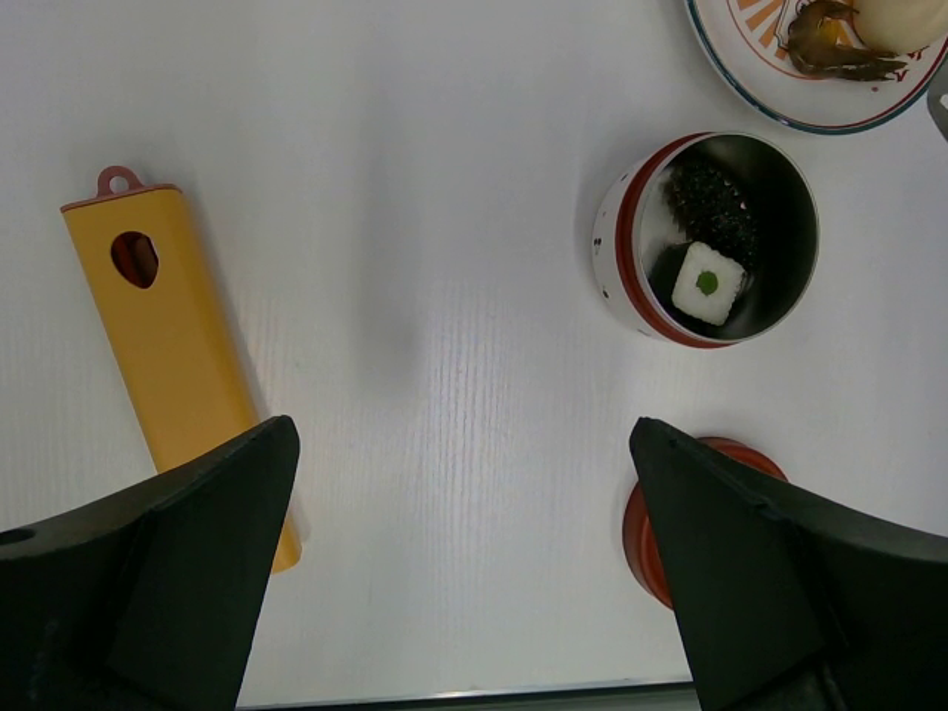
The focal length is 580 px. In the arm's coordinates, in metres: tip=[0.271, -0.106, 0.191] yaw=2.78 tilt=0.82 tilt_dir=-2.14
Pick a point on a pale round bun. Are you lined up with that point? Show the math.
Pale round bun: at (890, 25)
Where the gripper would land if lowered vertically: (402, 372)
Offset right in the picture ≈ 0.285 m
Offset up in the picture ≈ 0.208 m
Picture right, in the arm's axes = (cos(yaw), sin(yaw)) = (cos(2.78), sin(2.78)) = (-0.935, 0.354)
Picture up, in the arm's axes = (-sin(yaw), cos(yaw)) = (-0.354, -0.935)
Move = offset right × picture right + offset up × picture up = 0.285 × (-0.935, 0.354) + 0.208 × (-0.354, -0.935) = (-0.340, -0.094) m
Target = tip + move = (0.271, -0.106) + (-0.340, -0.094) = (-0.069, -0.200) m
Distance to move = √((-0.340)² + (-0.094)²) = 0.353 m
Lined up (within 0.02 m)? 0.353 ≥ 0.02, so no
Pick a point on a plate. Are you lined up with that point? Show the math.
Plate: at (738, 33)
Where the gripper would land if lowered vertically: (402, 372)
Offset right in the picture ≈ 0.198 m
Offset up in the picture ≈ 0.203 m
Picture right, in the arm's axes = (cos(yaw), sin(yaw)) = (cos(2.78), sin(2.78)) = (-0.935, 0.354)
Picture up, in the arm's axes = (-sin(yaw), cos(yaw)) = (-0.354, -0.935)
Move = offset right × picture right + offset up × picture up = 0.198 × (-0.935, 0.354) + 0.203 × (-0.354, -0.935) = (-0.257, -0.120) m
Target = tip + move = (0.271, -0.106) + (-0.257, -0.120) = (0.014, -0.226) m
Distance to move = √((-0.257)² + (-0.120)²) = 0.284 m
Lined up (within 0.02 m)? 0.284 ≥ 0.02, so no
